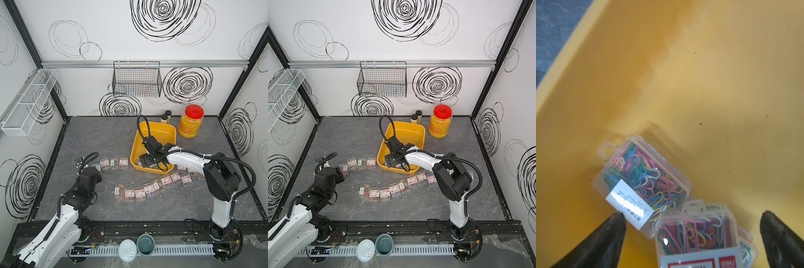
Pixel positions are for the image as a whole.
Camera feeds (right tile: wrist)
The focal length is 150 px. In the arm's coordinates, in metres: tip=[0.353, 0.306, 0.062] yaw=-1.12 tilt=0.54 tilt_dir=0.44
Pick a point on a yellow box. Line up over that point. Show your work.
Yellow box: pixel (540, 139)
Where the gripper would land: (693, 195)
Error right in the picture ≈ -0.088 m
Error up in the picture ≈ 0.045 m
Picture right, in the arm's axes = (cos(yaw), sin(yaw)) = (cos(-1.12), sin(-1.12)) = (0.436, -0.900)
Picture up, in the arm's axes = (-sin(yaw), cos(yaw)) = (0.900, 0.436)
Move = error right * picture right + error up * picture up = -0.088 * (0.436, -0.900) + 0.045 * (0.900, 0.436) = (0.002, 0.099) m
New position = tip + move = (0.353, 0.306) + (0.002, 0.099) = (0.355, 0.405) m
Distance to move = sqrt(0.002^2 + 0.099^2) = 0.099 m
Lined up before the move (within 0.02 m)? 0.099 >= 0.02, so no
